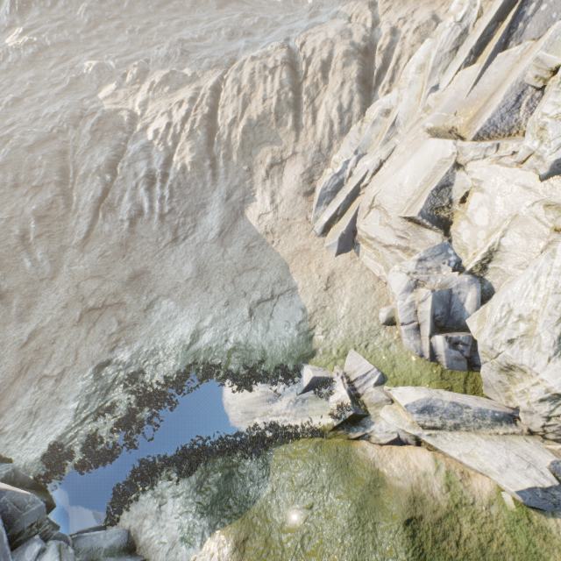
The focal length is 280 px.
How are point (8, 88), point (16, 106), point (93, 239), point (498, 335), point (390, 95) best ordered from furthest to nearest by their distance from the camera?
point (8, 88) > point (16, 106) > point (93, 239) > point (390, 95) > point (498, 335)

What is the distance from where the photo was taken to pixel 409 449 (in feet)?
30.5

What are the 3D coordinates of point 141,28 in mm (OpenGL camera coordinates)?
(-27799, 50425, -56125)

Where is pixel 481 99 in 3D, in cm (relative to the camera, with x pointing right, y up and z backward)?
(946, 851, -1319)

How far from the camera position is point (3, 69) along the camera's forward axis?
52062 millimetres

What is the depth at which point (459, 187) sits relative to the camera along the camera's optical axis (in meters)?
12.7

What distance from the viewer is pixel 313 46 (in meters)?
30.6

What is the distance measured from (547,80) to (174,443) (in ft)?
70.4

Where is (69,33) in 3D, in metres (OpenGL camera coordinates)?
(-43.26, 50.64, -57.56)

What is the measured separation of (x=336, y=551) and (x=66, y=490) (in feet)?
41.1

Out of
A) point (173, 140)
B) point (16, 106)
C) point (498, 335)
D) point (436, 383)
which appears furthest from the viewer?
point (16, 106)

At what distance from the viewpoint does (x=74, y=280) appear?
22484 millimetres

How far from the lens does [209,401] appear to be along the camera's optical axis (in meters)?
13.8

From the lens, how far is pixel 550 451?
313 inches

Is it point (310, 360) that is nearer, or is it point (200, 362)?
point (310, 360)

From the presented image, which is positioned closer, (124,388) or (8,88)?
(124,388)

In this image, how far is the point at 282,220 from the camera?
21250 mm

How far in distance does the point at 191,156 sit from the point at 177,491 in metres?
26.7

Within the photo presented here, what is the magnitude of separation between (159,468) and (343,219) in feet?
53.6

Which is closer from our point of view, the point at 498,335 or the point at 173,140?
the point at 498,335

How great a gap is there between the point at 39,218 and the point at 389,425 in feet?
110

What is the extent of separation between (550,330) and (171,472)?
1402 centimetres

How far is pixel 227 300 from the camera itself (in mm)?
18484
